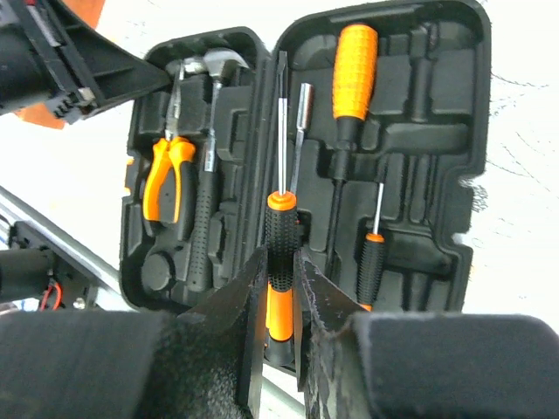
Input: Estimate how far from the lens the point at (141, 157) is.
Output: Around 33 centimetres
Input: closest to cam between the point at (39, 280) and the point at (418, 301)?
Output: The point at (418, 301)
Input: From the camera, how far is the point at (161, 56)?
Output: Around 32 centimetres
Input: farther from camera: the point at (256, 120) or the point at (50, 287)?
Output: The point at (50, 287)
